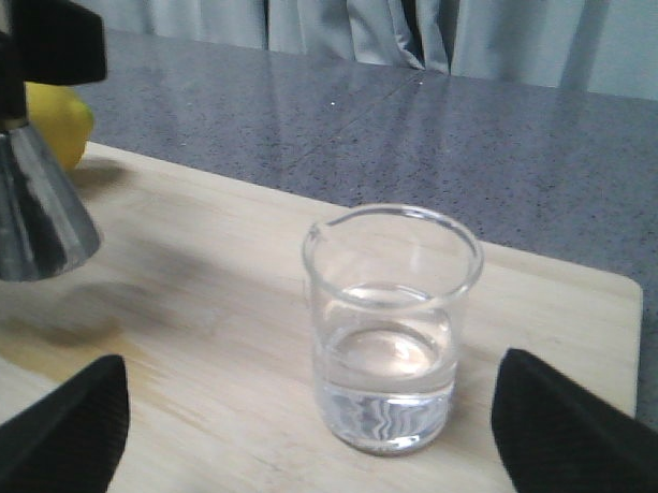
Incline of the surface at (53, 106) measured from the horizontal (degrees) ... 67
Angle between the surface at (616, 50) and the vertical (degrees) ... 3
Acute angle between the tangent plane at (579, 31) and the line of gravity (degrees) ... 2
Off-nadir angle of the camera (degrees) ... 56
